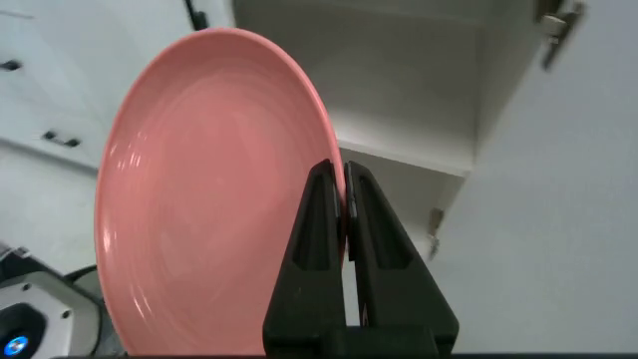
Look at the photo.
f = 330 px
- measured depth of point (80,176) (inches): 39
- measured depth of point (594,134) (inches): 10
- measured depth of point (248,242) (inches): 7
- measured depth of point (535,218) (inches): 12
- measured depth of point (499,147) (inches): 16
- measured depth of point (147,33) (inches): 18
